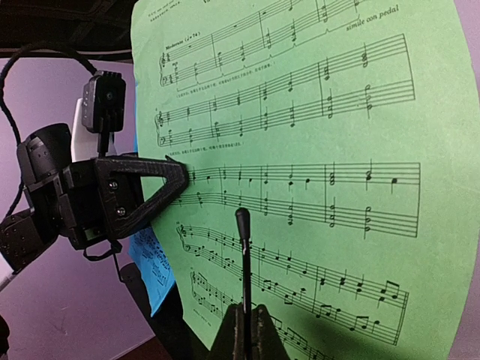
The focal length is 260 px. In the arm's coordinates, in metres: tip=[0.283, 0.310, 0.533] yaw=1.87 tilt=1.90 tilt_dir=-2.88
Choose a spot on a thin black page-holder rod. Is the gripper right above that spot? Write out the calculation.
Thin black page-holder rod: pixel (242, 214)
Spot straight below the gripper: (247, 314)
Gap right in the picture ≈ 0.003 m
Gap up in the picture ≈ 0.013 m
Picture right, in the arm's axes = (cos(yaw), sin(yaw)) = (cos(1.87), sin(1.87)) = (-0.295, 0.956)
Picture up, in the arm's axes = (-sin(yaw), cos(yaw)) = (-0.956, -0.295)
Move = gap right × picture right + gap up × picture up = 0.003 × (-0.295, 0.956) + 0.013 × (-0.956, -0.295) = (-0.013, -0.001) m
Target = tip + move = (0.283, 0.310) + (-0.013, -0.001) = (0.270, 0.309) m
Length of the move = √((-0.013)² + (-0.001)²) = 0.013 m
Lined up (within 0.02 m)? 0.013 < 0.02, so yes
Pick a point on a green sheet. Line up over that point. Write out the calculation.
Green sheet: pixel (322, 115)
Spot straight below the gripper: (247, 314)
Gap right in the picture ≈ 0.039 m
Gap up in the picture ≈ 0.010 m
Picture right, in the arm's axes = (cos(yaw), sin(yaw)) = (cos(1.87), sin(1.87)) = (-0.295, 0.956)
Picture up, in the arm's axes = (-sin(yaw), cos(yaw)) = (-0.956, -0.295)
Move = gap right × picture right + gap up × picture up = 0.039 × (-0.295, 0.956) + 0.010 × (-0.956, -0.295) = (-0.021, 0.034) m
Target = tip + move = (0.283, 0.310) + (-0.021, 0.034) = (0.262, 0.344) m
Length of the move = √((-0.021)² + 0.034²) = 0.040 m
Lined up to begin with (within 0.02 m)? 0.040 ≥ 0.02, so no
